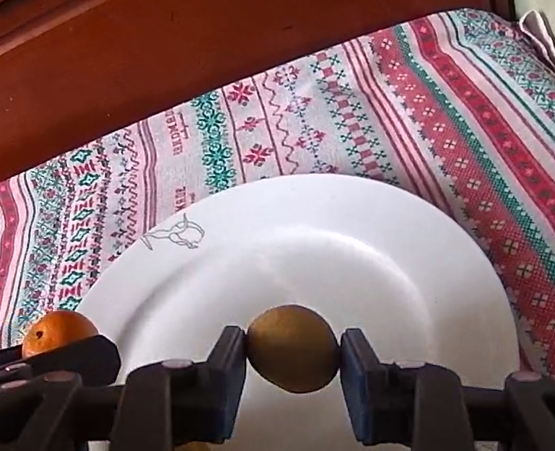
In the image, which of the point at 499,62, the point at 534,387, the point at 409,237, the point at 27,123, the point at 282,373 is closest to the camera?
the point at 534,387

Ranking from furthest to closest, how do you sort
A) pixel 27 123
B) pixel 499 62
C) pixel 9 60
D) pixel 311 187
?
pixel 27 123 > pixel 9 60 > pixel 499 62 > pixel 311 187

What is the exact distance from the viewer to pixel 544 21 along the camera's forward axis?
0.975 feet

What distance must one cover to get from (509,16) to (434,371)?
332mm

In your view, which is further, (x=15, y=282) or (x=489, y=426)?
(x=15, y=282)

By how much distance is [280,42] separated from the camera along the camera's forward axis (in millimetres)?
340

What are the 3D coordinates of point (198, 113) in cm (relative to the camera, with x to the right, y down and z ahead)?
(-5.2, -7.3, 34.5)

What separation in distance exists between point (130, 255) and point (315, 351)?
15.9 centimetres

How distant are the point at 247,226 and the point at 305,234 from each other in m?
0.030

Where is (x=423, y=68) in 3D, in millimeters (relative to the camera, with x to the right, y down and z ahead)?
(91, -98, 317)

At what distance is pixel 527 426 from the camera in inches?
2.79

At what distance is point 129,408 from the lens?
79mm

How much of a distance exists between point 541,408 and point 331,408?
0.414ft

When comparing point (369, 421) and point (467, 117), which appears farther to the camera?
point (467, 117)

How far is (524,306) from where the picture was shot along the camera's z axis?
0.193m

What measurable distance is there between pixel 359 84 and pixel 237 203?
0.387 ft

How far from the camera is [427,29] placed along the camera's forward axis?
1.065 feet

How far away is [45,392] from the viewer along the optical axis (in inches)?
3.24

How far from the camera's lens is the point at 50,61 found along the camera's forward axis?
33.0 centimetres

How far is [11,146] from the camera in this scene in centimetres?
37.3

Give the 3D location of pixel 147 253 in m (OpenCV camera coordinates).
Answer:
(-0.067, 0.015, 0.270)

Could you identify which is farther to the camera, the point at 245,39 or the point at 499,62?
the point at 245,39
